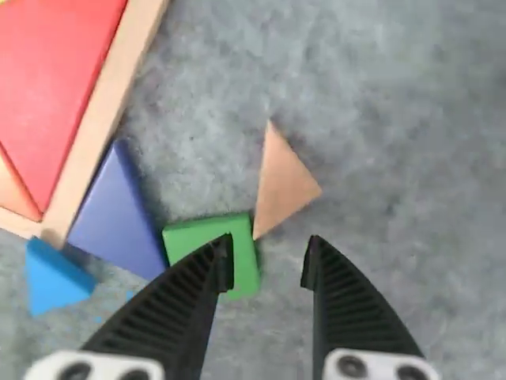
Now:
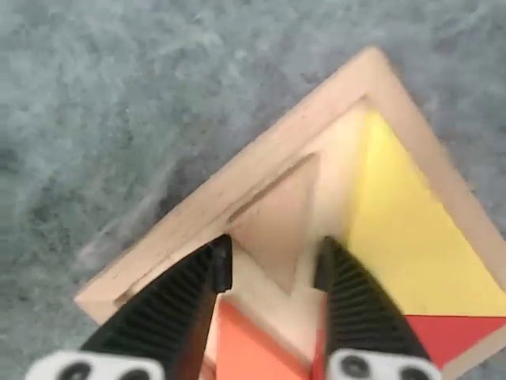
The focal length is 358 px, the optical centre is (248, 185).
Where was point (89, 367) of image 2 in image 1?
on the gripper
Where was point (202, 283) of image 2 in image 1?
on the gripper
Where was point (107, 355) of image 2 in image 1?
on the gripper
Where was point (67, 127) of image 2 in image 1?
out of view
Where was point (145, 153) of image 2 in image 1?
out of view
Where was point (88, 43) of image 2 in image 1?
out of view
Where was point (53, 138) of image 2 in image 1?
out of view
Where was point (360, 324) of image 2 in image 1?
on the gripper
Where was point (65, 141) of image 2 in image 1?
out of view
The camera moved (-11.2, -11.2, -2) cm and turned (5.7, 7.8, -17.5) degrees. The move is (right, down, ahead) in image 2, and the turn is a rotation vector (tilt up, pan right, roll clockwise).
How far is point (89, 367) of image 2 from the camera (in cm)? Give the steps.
Match in image 1: it moves with the camera, so can't triangulate
Depth by eye ≈ 7.0 cm
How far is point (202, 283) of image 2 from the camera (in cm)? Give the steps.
Match in image 1: it moves with the camera, so can't triangulate
Depth by eye ≈ 9.9 cm
